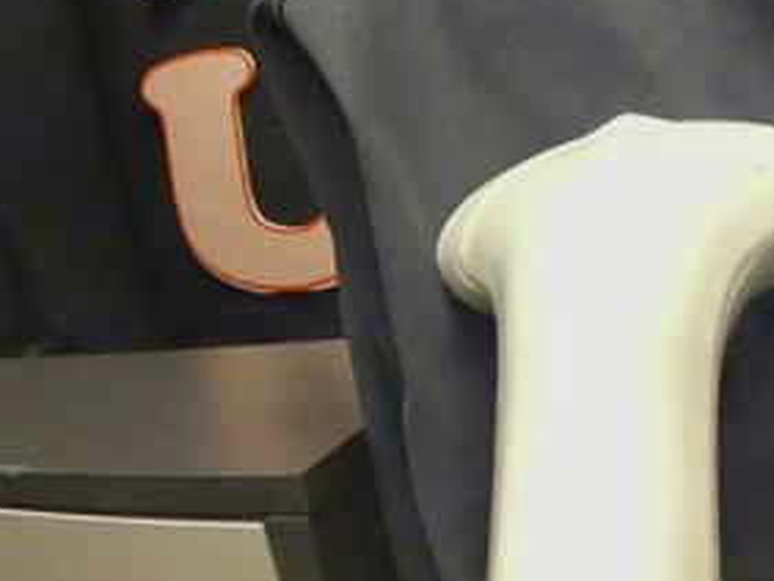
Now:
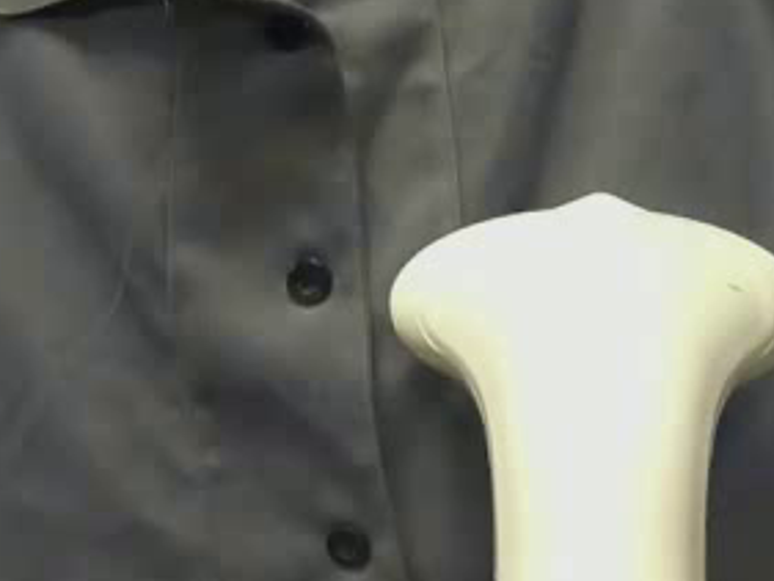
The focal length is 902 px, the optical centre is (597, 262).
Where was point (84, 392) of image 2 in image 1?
[687, 75]
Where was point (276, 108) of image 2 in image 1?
out of view
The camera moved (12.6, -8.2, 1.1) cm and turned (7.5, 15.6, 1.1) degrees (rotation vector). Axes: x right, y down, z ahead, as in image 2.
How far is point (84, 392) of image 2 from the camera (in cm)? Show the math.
In image 1: (687, 75)
Lens distortion: too large to triangulate
Depth by eye ≈ 27.0 cm
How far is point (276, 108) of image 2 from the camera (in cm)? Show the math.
In image 1: out of view, so can't triangulate
Depth by eye ≈ 28.9 cm
